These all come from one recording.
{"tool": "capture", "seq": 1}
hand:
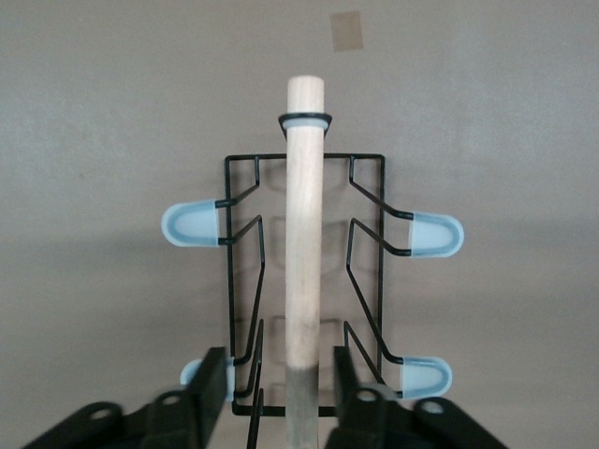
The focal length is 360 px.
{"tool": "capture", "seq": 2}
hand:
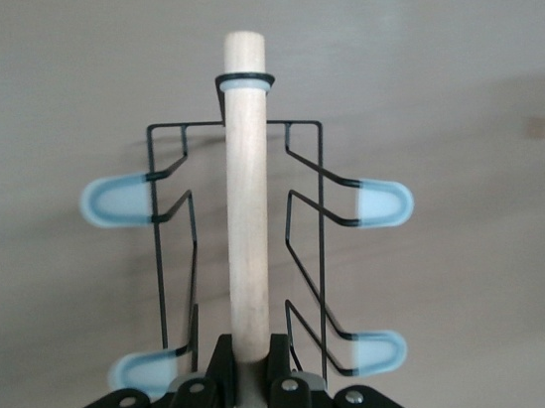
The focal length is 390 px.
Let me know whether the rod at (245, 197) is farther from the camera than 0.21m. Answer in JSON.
{"value": false}
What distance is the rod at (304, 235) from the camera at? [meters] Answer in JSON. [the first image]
{"value_m": 0.14}
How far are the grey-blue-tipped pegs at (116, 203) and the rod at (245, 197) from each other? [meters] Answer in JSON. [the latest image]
{"value_m": 0.05}
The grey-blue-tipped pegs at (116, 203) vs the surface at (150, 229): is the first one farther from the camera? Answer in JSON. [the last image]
{"value": false}
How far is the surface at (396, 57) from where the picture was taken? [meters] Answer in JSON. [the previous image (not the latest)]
{"value_m": 0.29}
